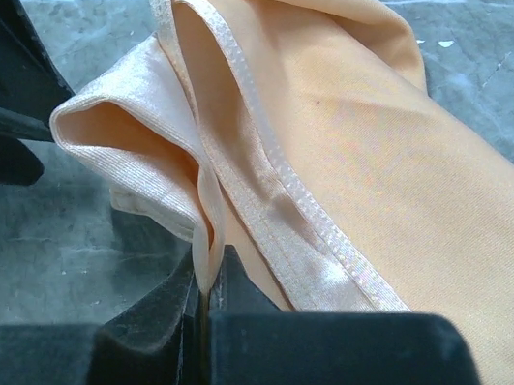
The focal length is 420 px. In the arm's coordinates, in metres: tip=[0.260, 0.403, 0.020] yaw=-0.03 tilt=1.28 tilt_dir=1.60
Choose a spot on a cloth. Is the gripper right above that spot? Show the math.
Cloth: pixel (264, 135)
Going straight down, the gripper lands at: (215, 254)
Gap right in the image ≈ 0.020 m
Gap up in the image ≈ 0.040 m
Image right, in the arm's axes = (cos(yaw), sin(yaw)) = (cos(-0.03), sin(-0.03)) = (1.000, -0.030)
Image up, in the arm's axes = (-sin(yaw), cos(yaw)) = (0.030, 1.000)
Move = gap right · image right + gap up · image up = 0.020 · (1.000, -0.030) + 0.040 · (0.030, 1.000) = (0.021, 0.039) m
New position = tip + move = (0.260, 0.403) + (0.021, 0.039) = (0.281, 0.442) m
Length of the move = √(0.021² + 0.039²) = 0.044 m
Lined up (within 0.02 m)? 0.044 ≥ 0.02, so no
